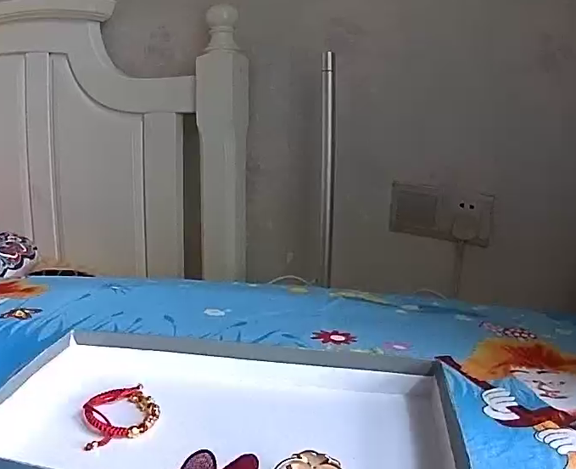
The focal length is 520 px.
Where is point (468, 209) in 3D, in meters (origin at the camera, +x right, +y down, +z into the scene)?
(0.305, -0.053, 0.858)

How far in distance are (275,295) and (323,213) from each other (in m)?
0.300

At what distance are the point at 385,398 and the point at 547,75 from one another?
26.72 inches

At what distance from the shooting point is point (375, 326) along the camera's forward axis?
1.670 feet

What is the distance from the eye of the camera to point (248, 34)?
92.7 centimetres

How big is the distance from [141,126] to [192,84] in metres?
0.139

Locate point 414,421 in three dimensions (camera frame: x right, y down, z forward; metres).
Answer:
(0.088, 0.123, 0.333)

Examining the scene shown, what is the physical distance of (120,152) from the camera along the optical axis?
1.003 metres

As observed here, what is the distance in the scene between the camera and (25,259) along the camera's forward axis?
858mm

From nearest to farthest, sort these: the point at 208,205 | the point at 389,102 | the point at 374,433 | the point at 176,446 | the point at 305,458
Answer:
1. the point at 305,458
2. the point at 176,446
3. the point at 374,433
4. the point at 389,102
5. the point at 208,205

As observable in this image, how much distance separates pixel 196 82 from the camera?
91.0 cm

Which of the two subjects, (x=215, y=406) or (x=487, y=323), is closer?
(x=215, y=406)

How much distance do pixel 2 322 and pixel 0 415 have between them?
224 millimetres

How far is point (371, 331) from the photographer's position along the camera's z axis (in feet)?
1.633

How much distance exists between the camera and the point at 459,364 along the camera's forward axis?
0.435 meters

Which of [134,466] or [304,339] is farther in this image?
[304,339]

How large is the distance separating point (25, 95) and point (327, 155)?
70.5cm

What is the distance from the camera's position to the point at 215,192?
92.9cm

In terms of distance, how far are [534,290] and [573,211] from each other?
0.156 m

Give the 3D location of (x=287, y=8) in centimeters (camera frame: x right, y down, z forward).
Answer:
(0.7, -41.7, 89.6)

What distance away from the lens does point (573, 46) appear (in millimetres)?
749

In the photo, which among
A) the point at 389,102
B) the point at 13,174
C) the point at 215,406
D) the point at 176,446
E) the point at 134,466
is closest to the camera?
the point at 134,466

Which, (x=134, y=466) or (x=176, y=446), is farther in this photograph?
(x=176, y=446)
